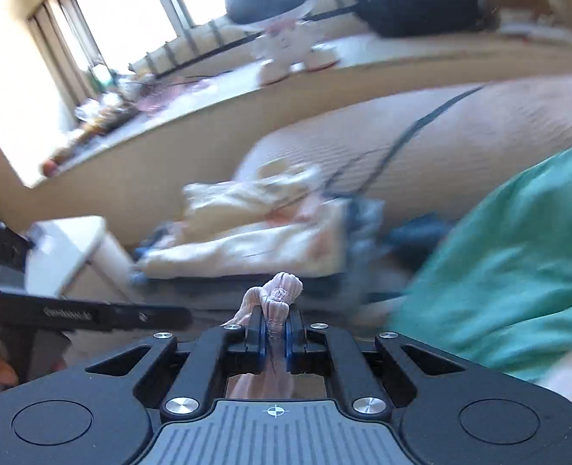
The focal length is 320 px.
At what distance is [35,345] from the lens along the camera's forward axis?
0.176 metres

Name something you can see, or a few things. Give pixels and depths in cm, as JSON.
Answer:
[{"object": "cream garment", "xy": [251, 239], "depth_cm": 30.2}, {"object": "astronaut toy", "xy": [280, 37], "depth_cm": 61.5}, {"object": "teal garment", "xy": [525, 264], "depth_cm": 22.6}, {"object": "white stool", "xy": [67, 247], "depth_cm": 59.7}]

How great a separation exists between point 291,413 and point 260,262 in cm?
22.9

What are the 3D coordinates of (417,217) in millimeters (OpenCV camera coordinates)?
(161, -19, 368)

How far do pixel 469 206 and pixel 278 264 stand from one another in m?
0.246

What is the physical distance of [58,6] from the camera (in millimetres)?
1065

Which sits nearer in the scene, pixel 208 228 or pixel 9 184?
pixel 208 228

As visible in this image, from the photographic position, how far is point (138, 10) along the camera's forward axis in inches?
43.16

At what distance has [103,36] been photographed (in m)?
1.194

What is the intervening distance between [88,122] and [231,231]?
132.3 centimetres

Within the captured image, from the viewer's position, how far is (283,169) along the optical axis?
35.4 centimetres

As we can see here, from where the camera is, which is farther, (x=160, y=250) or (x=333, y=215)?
(x=160, y=250)

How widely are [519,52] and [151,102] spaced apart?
1.186 meters

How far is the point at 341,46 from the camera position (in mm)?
814

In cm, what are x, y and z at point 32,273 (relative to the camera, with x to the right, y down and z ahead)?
(-60.5, 9.6, 58.2)

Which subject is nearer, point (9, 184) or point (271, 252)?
point (271, 252)

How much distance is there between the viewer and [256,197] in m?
0.339

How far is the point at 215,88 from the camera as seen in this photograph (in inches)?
36.00
